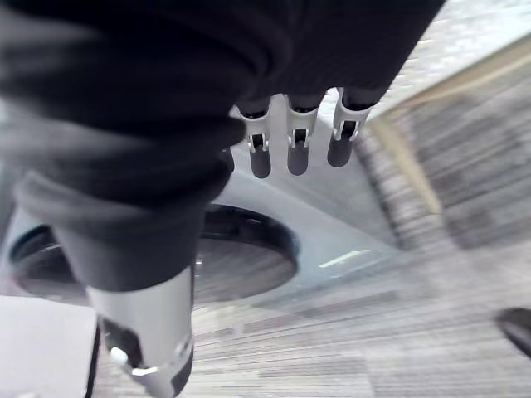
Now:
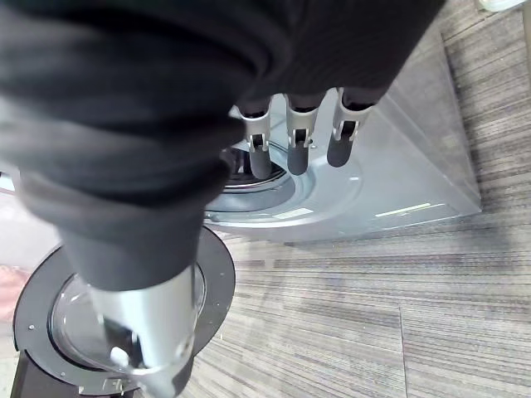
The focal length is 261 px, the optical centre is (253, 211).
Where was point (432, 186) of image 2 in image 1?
[354, 241]
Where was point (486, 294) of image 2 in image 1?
[425, 323]
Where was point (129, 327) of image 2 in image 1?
on the gripper
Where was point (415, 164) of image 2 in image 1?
[334, 229]
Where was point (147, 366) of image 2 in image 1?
on the gripper
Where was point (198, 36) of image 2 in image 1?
on the gripper
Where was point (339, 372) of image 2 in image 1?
out of view
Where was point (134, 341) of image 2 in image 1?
on the gripper
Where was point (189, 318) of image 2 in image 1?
on the gripper
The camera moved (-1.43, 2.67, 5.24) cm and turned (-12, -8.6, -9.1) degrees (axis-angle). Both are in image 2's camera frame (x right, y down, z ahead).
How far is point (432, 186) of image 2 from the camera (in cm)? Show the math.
Match in image 1: (354, 241)
Lens distortion: small
Without the rotation = (354, 241) rotated by (12, 8.6, 9.1) degrees = (399, 206)
Shift in x = 399 − 432 = -33 px
Pixels from centre = 399 − 253 = 146 px
Depth = (focal length × move right − pixels from centre × move ahead) / shift = (261 × (-1.43) − 146 × 5.24) / (-33) = (-373.23 − 765.04) / (-33) = -1138.27 / (-33) = 34.5 cm
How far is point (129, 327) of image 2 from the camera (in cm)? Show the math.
Match in image 1: it moves with the camera, so can't triangulate
Depth ≈ 7.7 cm
